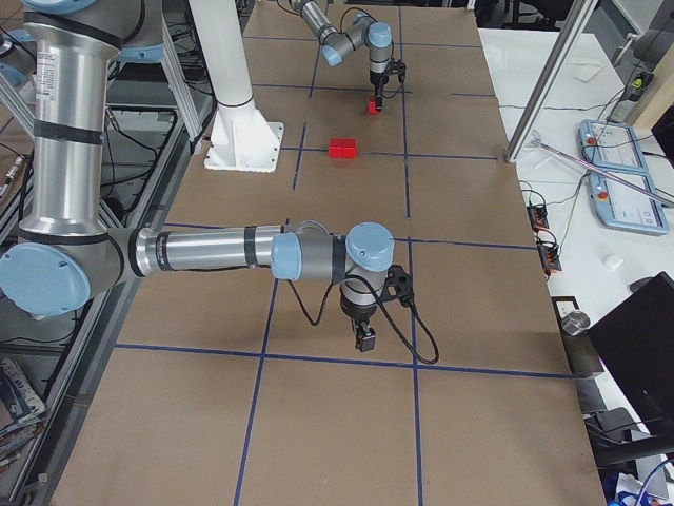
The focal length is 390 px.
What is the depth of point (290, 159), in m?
1.45
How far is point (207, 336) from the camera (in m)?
1.05
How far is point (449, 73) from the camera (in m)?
1.78
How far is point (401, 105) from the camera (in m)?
1.64
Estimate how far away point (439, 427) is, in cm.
92.3
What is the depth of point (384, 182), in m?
1.38
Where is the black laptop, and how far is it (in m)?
(636, 342), 0.856 m
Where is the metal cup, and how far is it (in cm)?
(575, 322), 108.9 cm
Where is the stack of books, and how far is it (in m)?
(22, 414), 1.521 m
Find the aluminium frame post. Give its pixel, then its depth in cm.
(578, 17), 101.9 cm
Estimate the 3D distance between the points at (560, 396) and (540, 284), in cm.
32.5
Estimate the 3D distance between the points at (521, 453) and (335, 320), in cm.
53.9
